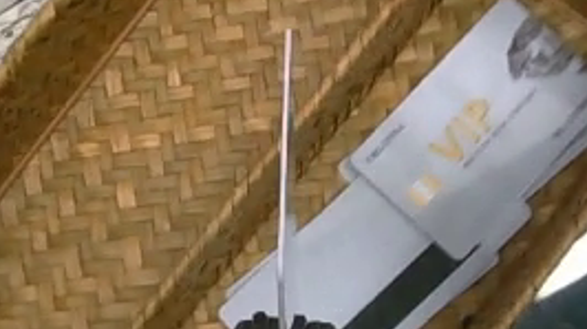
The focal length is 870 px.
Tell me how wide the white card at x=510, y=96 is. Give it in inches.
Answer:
2.1 inches
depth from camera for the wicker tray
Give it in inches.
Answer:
12.5 inches
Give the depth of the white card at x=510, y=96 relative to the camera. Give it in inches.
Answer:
12.2 inches
